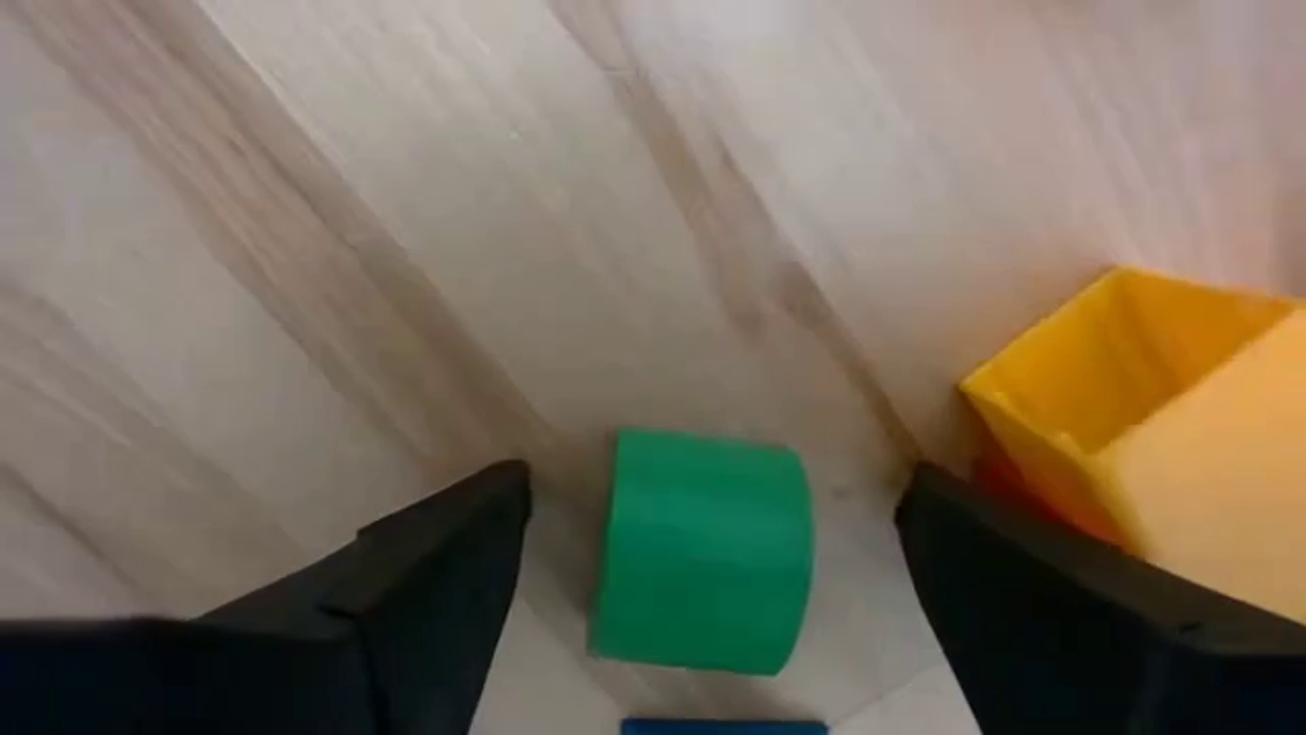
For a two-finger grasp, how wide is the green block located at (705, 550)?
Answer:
2.8 centimeters
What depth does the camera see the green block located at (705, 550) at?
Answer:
8.9 centimeters
